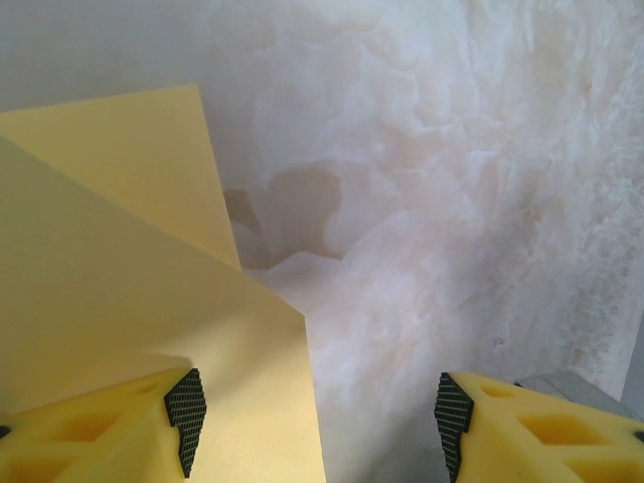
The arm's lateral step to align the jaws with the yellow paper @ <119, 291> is 1.6 inches left.
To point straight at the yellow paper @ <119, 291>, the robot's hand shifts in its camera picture up.
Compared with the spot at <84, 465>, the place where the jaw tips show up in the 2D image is higher.
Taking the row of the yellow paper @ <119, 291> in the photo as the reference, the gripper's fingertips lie below it.
